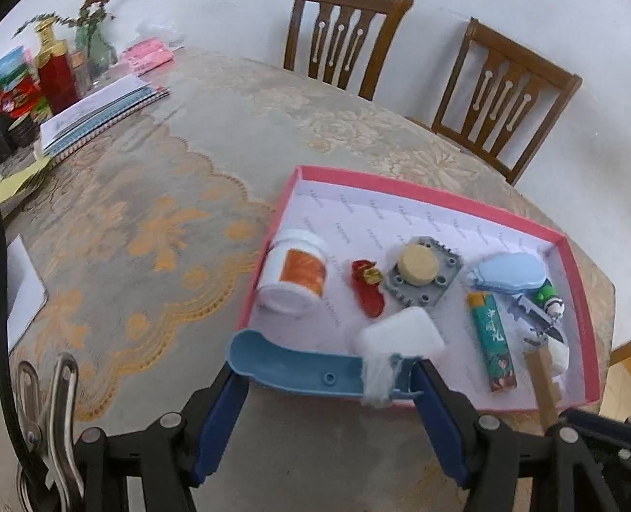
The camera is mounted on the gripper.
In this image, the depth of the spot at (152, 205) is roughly 25.2 centimetres.
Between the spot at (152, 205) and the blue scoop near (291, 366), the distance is 22.8 centimetres.
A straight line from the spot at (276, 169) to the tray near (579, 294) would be 32.3 centimetres long.
